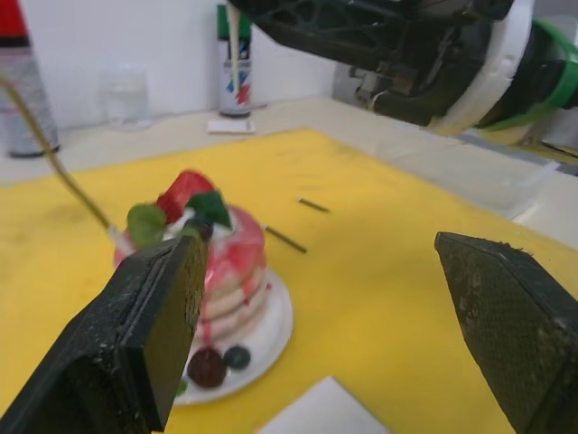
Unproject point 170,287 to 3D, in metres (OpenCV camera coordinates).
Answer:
(-0.022, 0.014, 0.069)

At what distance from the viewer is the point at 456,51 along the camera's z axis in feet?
0.434

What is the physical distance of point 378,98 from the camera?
0.144 metres

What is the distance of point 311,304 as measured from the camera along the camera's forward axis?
248 millimetres

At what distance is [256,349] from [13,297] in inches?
6.78

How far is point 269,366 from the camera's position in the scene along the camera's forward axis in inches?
8.06

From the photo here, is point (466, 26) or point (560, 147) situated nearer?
point (466, 26)

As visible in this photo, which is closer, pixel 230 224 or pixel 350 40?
pixel 350 40

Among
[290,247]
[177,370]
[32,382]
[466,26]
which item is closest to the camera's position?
[32,382]

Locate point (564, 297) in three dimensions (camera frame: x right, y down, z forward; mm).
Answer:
(50, 15, 62)

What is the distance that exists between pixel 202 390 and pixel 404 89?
6.55 inches

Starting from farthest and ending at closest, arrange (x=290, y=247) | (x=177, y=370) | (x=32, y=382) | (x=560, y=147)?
(x=290, y=247)
(x=560, y=147)
(x=177, y=370)
(x=32, y=382)

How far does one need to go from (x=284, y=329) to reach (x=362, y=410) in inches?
2.42

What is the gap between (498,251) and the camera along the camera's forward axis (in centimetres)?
7.6

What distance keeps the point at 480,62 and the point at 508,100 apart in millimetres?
27

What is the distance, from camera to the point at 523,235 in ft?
1.143

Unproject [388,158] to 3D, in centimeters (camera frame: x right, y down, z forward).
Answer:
(14.8, -7.7, 50.5)

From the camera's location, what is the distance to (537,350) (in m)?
0.061

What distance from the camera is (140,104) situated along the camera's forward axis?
0.569 m

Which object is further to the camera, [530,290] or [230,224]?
[230,224]

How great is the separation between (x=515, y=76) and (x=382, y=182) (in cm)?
27.9

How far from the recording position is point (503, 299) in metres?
0.071

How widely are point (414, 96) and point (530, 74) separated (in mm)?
48
